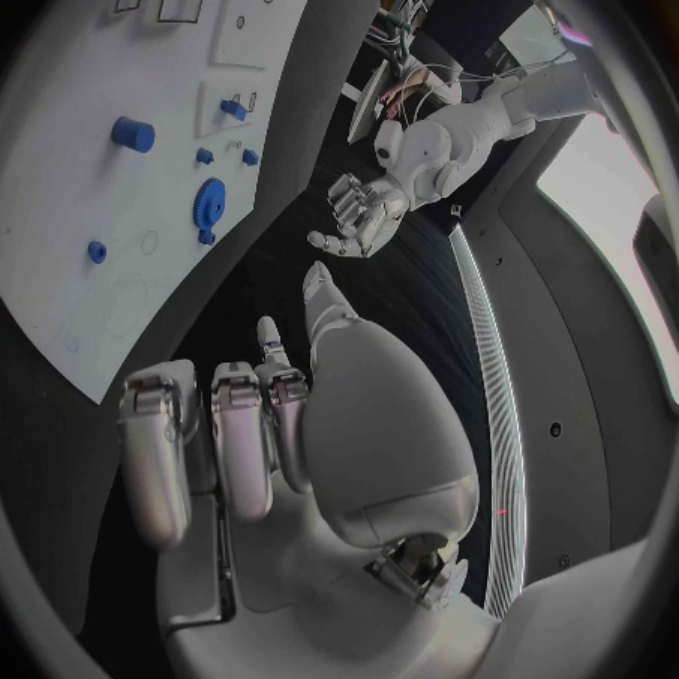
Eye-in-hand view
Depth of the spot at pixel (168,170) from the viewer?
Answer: 121 millimetres.
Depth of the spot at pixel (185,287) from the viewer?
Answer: 245 millimetres.
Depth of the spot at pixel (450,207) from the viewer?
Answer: 2660 millimetres.
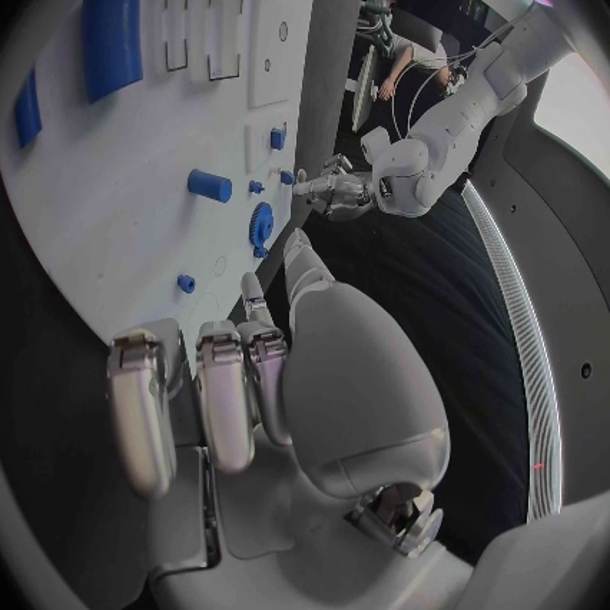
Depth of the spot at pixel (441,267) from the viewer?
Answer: 1095 millimetres.
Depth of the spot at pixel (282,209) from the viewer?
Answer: 371 millimetres.
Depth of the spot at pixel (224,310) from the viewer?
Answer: 266 millimetres.
